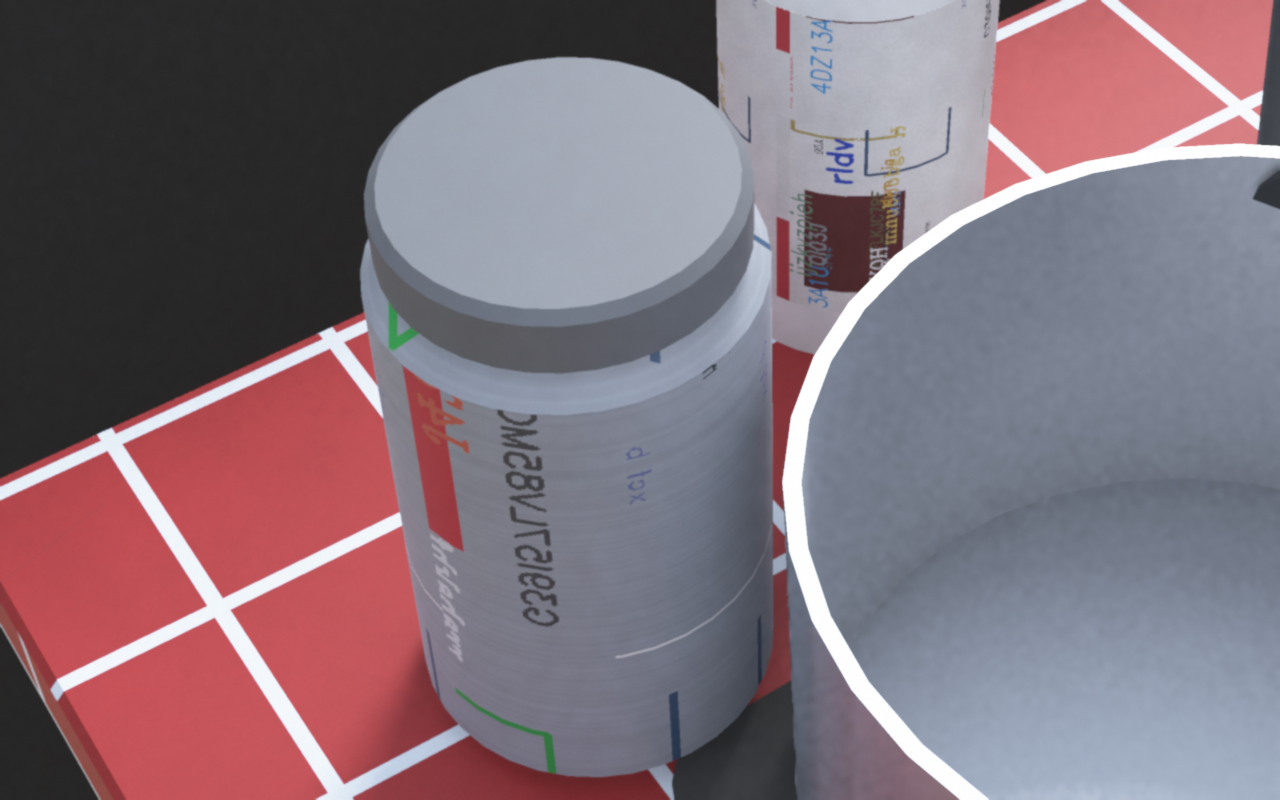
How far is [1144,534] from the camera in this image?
532 millimetres

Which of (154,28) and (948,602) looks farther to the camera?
(154,28)

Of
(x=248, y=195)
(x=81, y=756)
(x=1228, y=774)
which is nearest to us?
(x=1228, y=774)

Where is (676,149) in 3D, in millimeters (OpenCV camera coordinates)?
(6, -42, 429)

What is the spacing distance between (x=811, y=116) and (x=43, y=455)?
340mm

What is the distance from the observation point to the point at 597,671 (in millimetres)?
469

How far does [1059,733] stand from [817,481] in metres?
0.085

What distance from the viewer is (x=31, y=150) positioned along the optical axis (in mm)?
698

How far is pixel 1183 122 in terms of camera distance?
2.052 feet

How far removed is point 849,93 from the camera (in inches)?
20.39

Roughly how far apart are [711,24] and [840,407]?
37.7 cm

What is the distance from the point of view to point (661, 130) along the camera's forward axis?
1.418 feet

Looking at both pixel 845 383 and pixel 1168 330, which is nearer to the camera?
pixel 845 383

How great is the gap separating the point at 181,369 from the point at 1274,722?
39.7cm

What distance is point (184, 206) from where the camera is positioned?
742 millimetres

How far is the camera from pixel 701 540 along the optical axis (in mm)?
453

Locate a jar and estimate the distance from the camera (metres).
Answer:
(578, 408), 0.416 metres

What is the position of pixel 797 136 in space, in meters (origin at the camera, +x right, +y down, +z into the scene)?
(0.033, -0.055, 0.531)
